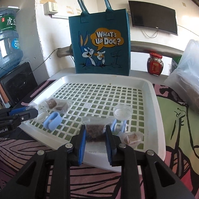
What's the range from the camera to the blue clip near [53, 120] in centimeters? Use a full sentence. Answer: The depth at the blue clip near [53, 120] is 16.5 centimeters.
Quick check: how far is pixel [56, 29] from the blue clip near [53, 120] in centimeters? Use a full sentence. Answer: The 3D distance between pixel [56, 29] and the blue clip near [53, 120] comes to 58.3 centimeters.
how far is it pixel [135, 73] to pixel [120, 122]
In centimeters, please. Use a full sentence. Answer: Measured point to point, pixel [135, 73] and pixel [120, 122] are 31.3 centimeters apart.
Between pixel [138, 58] and pixel [135, 73], which is nearer the lens? Use a full sentence. Answer: Of pixel [138, 58] and pixel [135, 73], the one nearer the lens is pixel [135, 73].
Checking: how far is pixel [120, 122] from my camera right now in centimeters? Use a full sentence. Answer: The depth at pixel [120, 122] is 17.2 centimeters.
